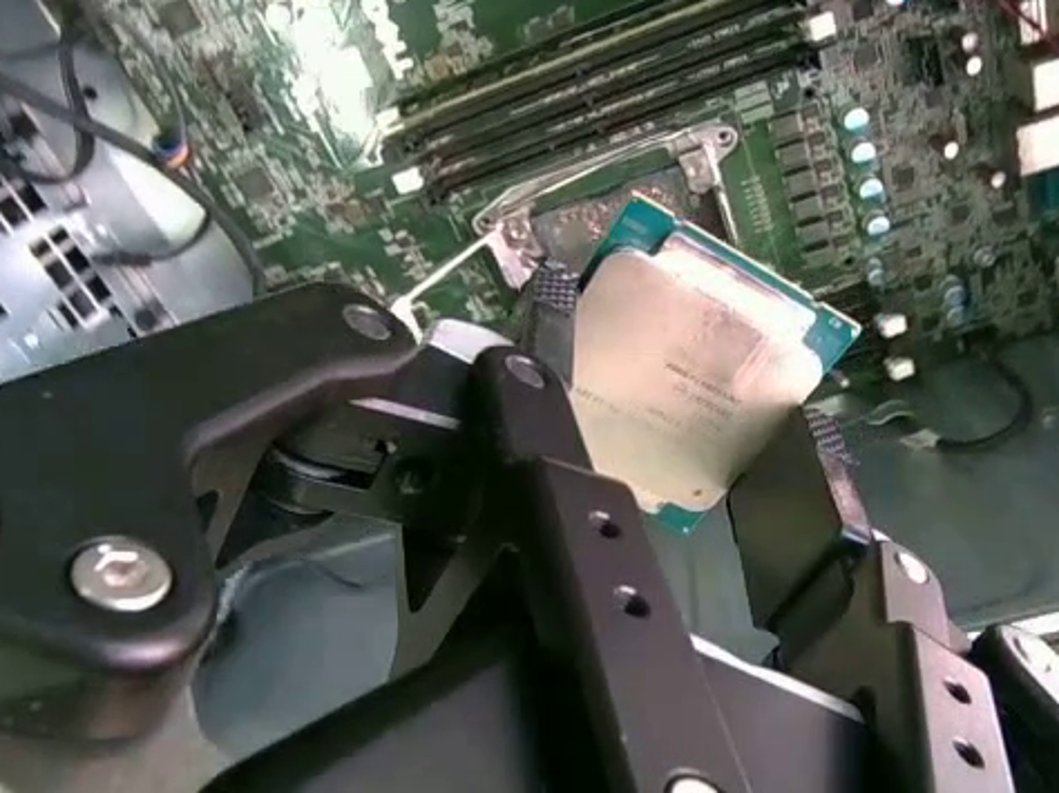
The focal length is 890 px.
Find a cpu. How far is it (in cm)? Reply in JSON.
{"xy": [689, 378], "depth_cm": 14.6}
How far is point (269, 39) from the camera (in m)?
0.30
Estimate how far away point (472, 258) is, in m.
0.34
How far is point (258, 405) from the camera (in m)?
0.08
